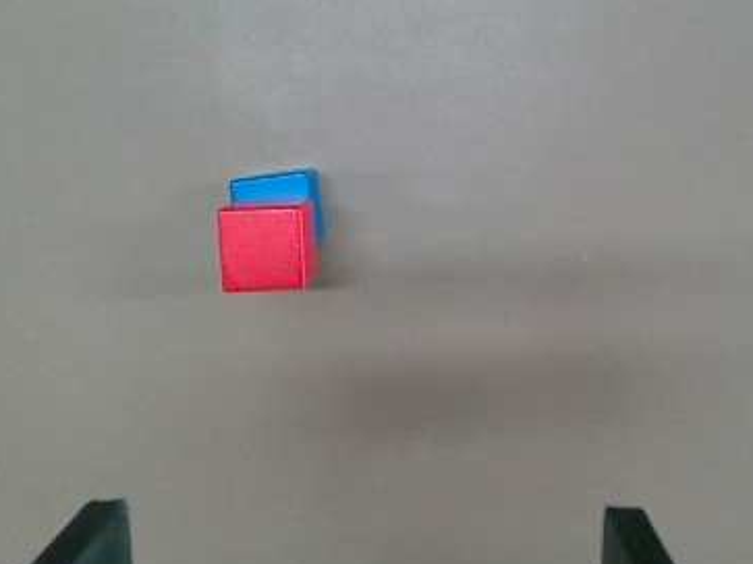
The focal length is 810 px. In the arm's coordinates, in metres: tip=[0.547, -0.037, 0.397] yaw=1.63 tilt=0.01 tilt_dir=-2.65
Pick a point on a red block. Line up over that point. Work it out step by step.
Red block: pixel (266, 239)
Going straight down, the gripper lands at: (409, 257)
Gap right in the picture ≈ -0.080 m
Gap up in the picture ≈ 0.026 m
Picture right, in the arm's axes = (cos(yaw), sin(yaw)) = (cos(1.63), sin(1.63)) = (-0.059, 0.998)
Picture up, in the arm's axes = (-sin(yaw), cos(yaw)) = (-0.998, -0.059)
Move = gap right × picture right + gap up × picture up = -0.080 × (-0.059, 0.998) + 0.026 × (-0.998, -0.059) = (-0.021, -0.081) m
Goal = tip + move = (0.547, -0.037) + (-0.021, -0.081) = (0.526, -0.118) m
Distance to move = √((-0.021)² + (-0.081)²) = 0.084 m
Already lined up (within 0.02 m)? 0.084 ≥ 0.02, so no
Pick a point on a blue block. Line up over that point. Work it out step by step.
Blue block: pixel (299, 185)
Going straight down, the gripper lands at: (409, 257)
Gap right in the picture ≈ -0.068 m
Gap up in the picture ≈ 0.054 m
Picture right, in the arm's axes = (cos(yaw), sin(yaw)) = (cos(1.63), sin(1.63)) = (-0.059, 0.998)
Picture up, in the arm's axes = (-sin(yaw), cos(yaw)) = (-0.998, -0.059)
Move = gap right × picture right + gap up × picture up = -0.068 × (-0.059, 0.998) + 0.054 × (-0.998, -0.059) = (-0.050, -0.071) m
Goal = tip + move = (0.547, -0.037) + (-0.050, -0.071) = (0.497, -0.108) m
Distance to move = √((-0.050)² + (-0.071)²) = 0.087 m
Already lined up (within 0.02 m)? 0.087 ≥ 0.02, so no
